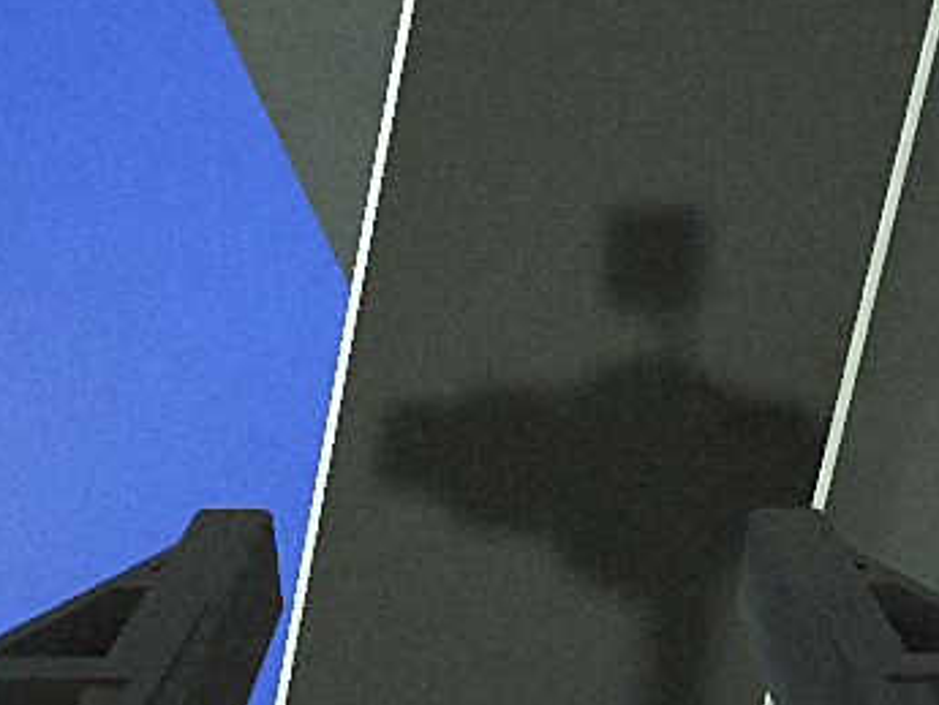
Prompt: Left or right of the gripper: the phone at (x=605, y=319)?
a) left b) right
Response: b)

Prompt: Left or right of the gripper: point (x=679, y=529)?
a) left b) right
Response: b)

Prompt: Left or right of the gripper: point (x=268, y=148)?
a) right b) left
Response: b)

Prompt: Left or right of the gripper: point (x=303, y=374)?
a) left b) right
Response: a)

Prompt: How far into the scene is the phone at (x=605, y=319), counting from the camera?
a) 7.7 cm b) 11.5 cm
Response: b)

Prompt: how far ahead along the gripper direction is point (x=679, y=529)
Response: 2.2 cm

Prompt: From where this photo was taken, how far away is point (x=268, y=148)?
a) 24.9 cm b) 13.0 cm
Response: b)

